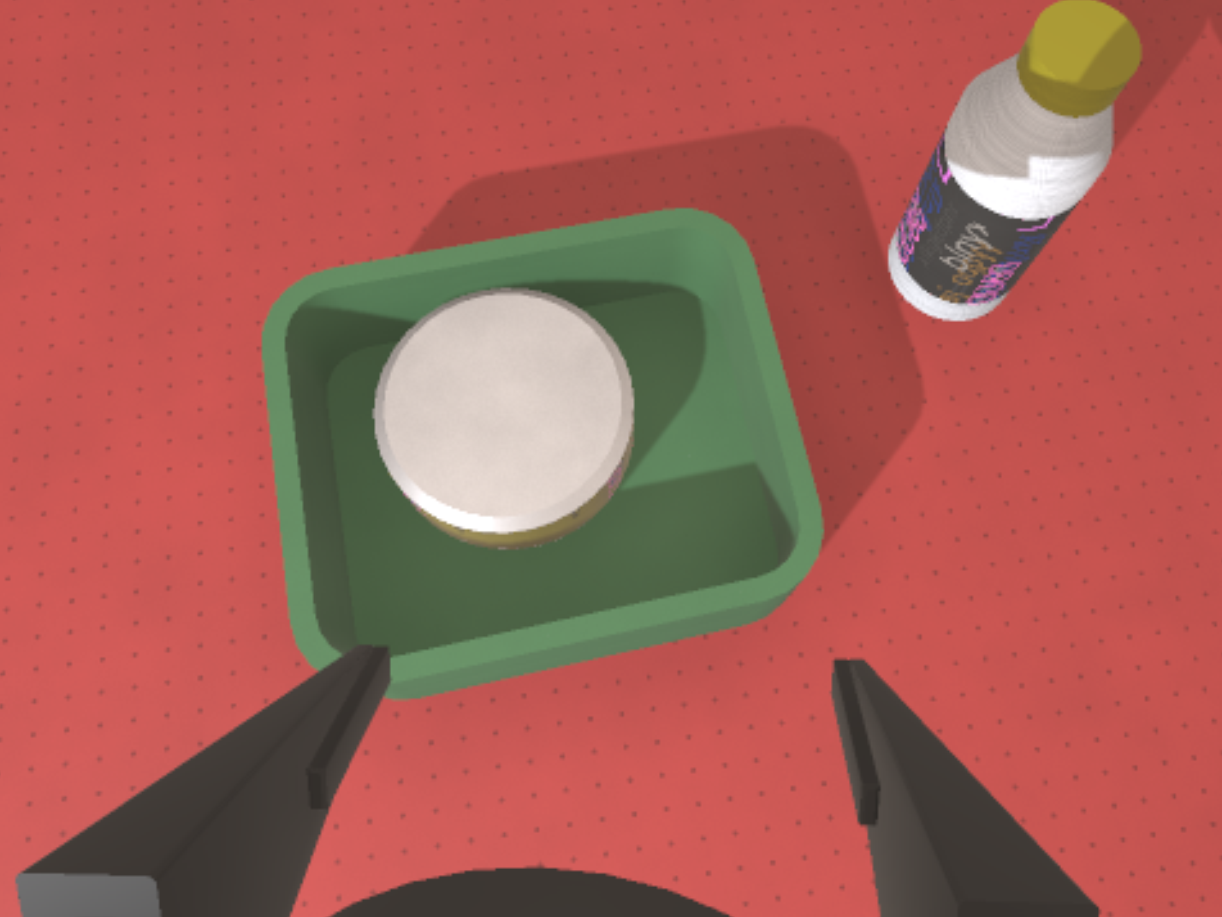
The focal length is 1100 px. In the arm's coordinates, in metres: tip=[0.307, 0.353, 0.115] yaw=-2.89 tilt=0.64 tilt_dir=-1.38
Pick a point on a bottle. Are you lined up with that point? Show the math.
Bottle: at (1015, 160)
Going straight down, the gripper lands at: (620, 730)
Gap right in the image ≈ 0.110 m
Gap up in the image ≈ 0.159 m
Image right, in the arm's axes = (cos(yaw), sin(yaw)) = (cos(-2.89), sin(-2.89)) = (-0.969, -0.249)
Image up, in the arm's axes = (-sin(yaw), cos(yaw)) = (0.249, -0.969)
Move = gap right * image right + gap up * image up = 0.110 * (-0.969, -0.249) + 0.159 * (0.249, -0.969) = (-0.067, -0.181) m
Target = tip + move = (0.307, 0.353) + (-0.067, -0.181) = (0.240, 0.172) m
Distance to move = sqrt((-0.067)^2 + (-0.181)^2) = 0.193 m
Lined up (within 0.02 m)? 0.193 >= 0.02, so no
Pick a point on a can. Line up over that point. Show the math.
Can: at (507, 417)
Going straight down, the gripper lands at: (620, 730)
Gap right in the image ≈ -0.041 m
Gap up in the image ≈ 0.094 m
Image right, in the arm's axes = (cos(yaw), sin(yaw)) = (cos(-2.89), sin(-2.89)) = (-0.969, -0.249)
Image up, in the arm's axes = (-sin(yaw), cos(yaw)) = (0.249, -0.969)
Move = gap right * image right + gap up * image up = -0.041 * (-0.969, -0.249) + 0.094 * (0.249, -0.969) = (0.063, -0.081) m
Target = tip + move = (0.307, 0.353) + (0.063, -0.081) = (0.370, 0.272) m
Distance to move = sqrt(0.063^2 + (-0.081)^2) = 0.103 m
Lined up already (within 0.02 m)? 0.103 >= 0.02, so no
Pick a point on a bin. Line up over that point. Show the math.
Bin: at (650, 538)
Going straight down, the gripper lands at: (620, 730)
Gap right in the image ≈ 0.007 m
Gap up in the image ≈ 0.064 m
Image right, in the arm's axes = (cos(yaw), sin(yaw)) = (cos(-2.89), sin(-2.89)) = (-0.969, -0.249)
Image up, in the arm's axes = (-sin(yaw), cos(yaw)) = (0.249, -0.969)
Move = gap right * image right + gap up * image up = 0.007 * (-0.969, -0.249) + 0.064 * (0.249, -0.969) = (0.009, -0.064) m
Target = tip + move = (0.307, 0.353) + (0.009, -0.064) = (0.316, 0.289) m
Distance to move = sqrt(0.009^2 + (-0.064)^2) = 0.065 m
Lined up already (within 0.02 m)? 0.065 >= 0.02, so no
